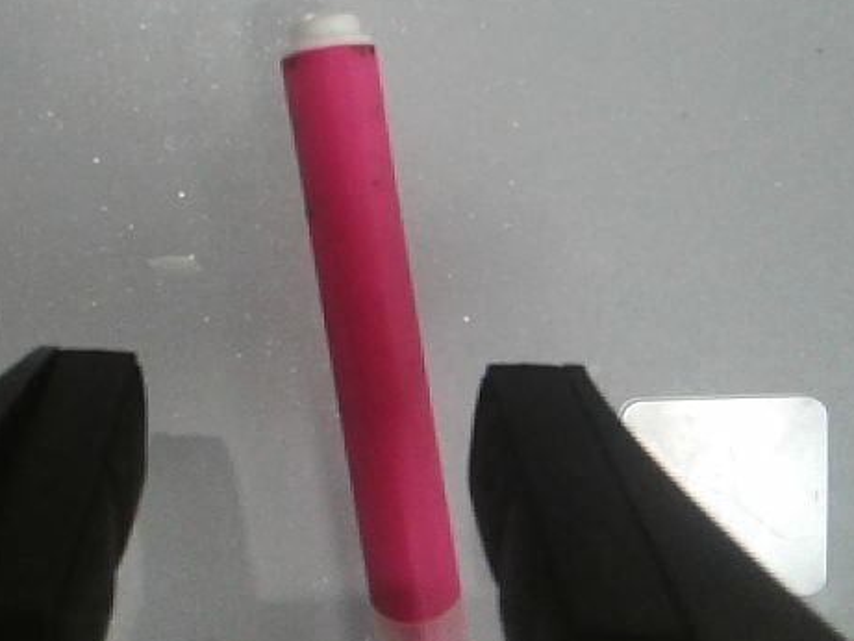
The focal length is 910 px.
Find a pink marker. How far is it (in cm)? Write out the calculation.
Pixel: (334, 67)
Edge pixels: (334, 365), (421, 351)
Size in pixels = √((421 − 334)² + (365 − 351)²) = 88 px
Physical size ≈ 1.4 cm
Depth = focal length × physical size ÷ size in pixels = 910 × 1.4 ÷ 88 = 14.5 cm
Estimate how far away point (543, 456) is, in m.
0.092
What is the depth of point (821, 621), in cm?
7.0
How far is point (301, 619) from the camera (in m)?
0.158
